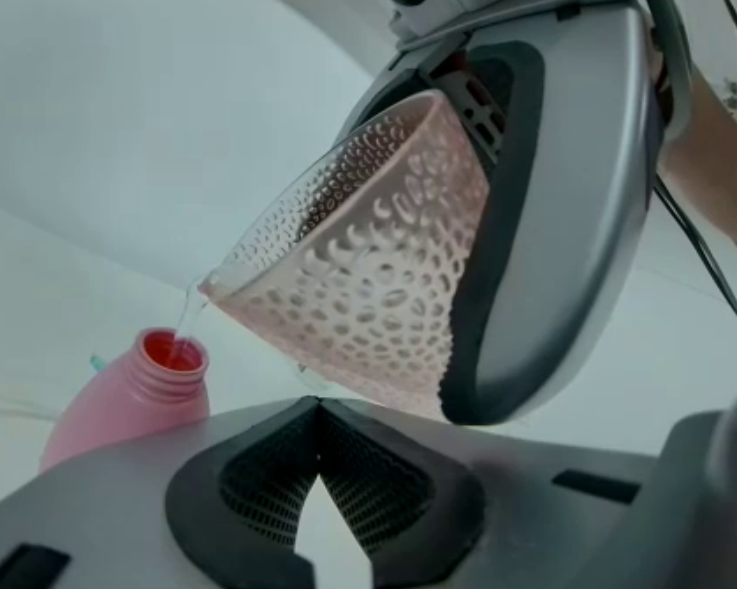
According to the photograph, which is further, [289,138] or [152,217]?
[289,138]

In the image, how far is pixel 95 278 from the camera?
249mm

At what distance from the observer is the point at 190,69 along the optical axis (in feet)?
0.941

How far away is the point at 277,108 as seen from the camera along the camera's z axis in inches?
15.68

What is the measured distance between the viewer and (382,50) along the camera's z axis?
45.9cm

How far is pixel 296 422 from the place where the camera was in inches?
3.45

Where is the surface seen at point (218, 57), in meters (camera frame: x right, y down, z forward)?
(-0.239, -0.409, 0.303)

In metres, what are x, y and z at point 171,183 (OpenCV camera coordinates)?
(-0.328, -0.187, 0.347)

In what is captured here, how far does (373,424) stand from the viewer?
8.7 centimetres

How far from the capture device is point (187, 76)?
28.9cm

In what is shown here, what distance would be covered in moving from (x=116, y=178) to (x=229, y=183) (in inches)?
7.82

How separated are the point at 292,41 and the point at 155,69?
0.847 feet

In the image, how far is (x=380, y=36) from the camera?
44.3 cm

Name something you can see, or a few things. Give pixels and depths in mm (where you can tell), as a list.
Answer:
- cup [368,254]
- pink bottle [132,392]: 71 mm

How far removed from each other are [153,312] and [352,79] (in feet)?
1.883

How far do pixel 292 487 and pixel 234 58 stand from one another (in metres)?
0.572

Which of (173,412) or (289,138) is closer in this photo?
(173,412)
